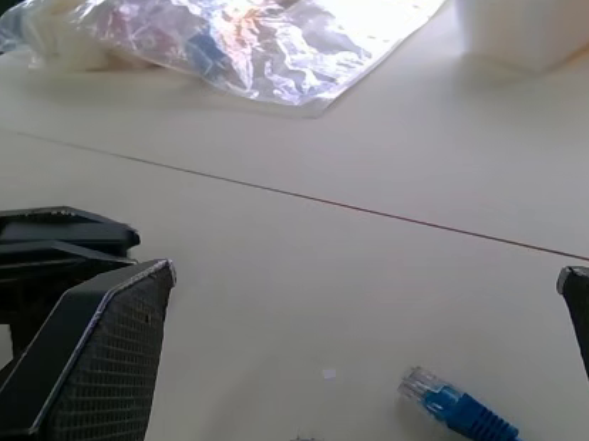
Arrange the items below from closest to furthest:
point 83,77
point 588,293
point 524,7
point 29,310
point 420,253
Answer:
point 588,293, point 29,310, point 420,253, point 524,7, point 83,77

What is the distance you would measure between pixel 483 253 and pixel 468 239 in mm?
13

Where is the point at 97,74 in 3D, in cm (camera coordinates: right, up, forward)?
(-19.5, 14.4, 55.9)

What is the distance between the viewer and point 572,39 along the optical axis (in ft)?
1.32

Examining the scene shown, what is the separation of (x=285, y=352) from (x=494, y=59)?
31.8 centimetres

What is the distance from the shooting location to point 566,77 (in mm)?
389

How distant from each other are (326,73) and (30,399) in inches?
16.46

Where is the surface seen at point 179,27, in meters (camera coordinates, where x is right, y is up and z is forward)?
(-0.096, 0.161, 0.478)

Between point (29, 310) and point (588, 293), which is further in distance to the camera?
point (29, 310)

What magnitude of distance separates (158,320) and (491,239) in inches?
7.91

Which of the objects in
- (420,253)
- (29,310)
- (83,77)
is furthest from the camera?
(83,77)

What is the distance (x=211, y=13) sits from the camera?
47.9 centimetres

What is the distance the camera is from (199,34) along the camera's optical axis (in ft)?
1.54

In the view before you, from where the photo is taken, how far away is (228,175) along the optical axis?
1.161ft

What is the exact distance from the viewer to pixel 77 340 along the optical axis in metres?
0.07

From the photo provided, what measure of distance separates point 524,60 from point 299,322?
286 millimetres

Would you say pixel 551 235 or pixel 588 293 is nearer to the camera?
pixel 588 293

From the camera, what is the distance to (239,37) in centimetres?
47.0

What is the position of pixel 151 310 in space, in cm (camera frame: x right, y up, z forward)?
(-2.3, -1.5, 9.0)

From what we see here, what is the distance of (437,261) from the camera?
0.25 m

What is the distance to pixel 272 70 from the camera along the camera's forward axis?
0.45m

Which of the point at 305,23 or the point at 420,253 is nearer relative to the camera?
the point at 420,253
